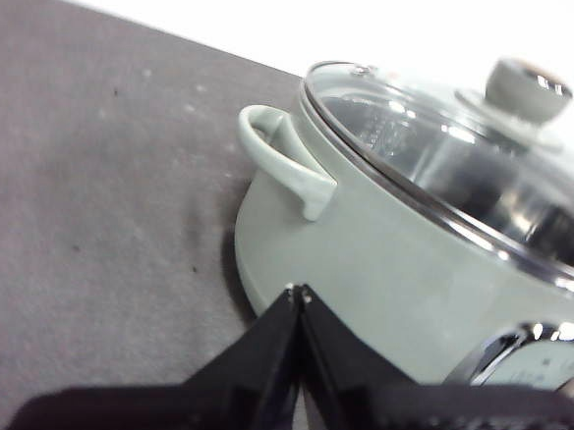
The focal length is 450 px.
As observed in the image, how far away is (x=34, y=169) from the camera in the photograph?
1.053 ft

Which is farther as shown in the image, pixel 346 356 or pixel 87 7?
pixel 87 7

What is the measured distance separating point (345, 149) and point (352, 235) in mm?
40

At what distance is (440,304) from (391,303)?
0.070 feet

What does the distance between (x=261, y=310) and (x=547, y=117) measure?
0.19m

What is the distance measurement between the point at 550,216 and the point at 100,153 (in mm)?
358

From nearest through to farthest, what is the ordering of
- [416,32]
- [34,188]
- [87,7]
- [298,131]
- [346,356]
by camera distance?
[346,356], [298,131], [34,188], [87,7], [416,32]

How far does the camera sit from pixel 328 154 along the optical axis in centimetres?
21.5

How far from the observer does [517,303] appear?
0.18 m

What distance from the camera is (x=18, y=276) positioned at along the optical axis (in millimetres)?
246

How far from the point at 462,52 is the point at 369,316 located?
0.77 meters

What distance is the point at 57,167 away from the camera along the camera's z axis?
33.1 cm

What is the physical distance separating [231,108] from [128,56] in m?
0.14

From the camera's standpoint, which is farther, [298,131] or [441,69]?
[441,69]

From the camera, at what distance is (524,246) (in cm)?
18.1

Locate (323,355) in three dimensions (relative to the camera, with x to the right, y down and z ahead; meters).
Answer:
(0.007, 0.028, 0.089)

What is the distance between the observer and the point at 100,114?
418 millimetres

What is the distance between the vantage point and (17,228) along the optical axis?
0.891ft

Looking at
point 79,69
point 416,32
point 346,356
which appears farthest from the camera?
point 416,32

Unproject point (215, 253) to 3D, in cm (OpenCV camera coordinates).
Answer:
(-5.1, 2.8, 32.2)

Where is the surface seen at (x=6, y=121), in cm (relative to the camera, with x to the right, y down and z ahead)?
(-21.8, -7.3, 35.4)

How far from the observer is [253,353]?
90mm

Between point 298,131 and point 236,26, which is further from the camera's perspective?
point 236,26
